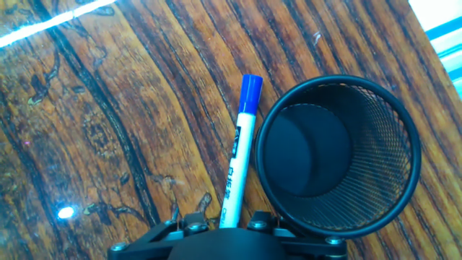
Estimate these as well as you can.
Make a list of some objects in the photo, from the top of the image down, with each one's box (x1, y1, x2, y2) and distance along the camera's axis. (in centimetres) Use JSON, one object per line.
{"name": "blue and white marker", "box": [219, 74, 263, 228], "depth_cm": 26.2}
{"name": "black mesh pen holder", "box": [254, 75, 421, 238], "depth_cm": 27.1}

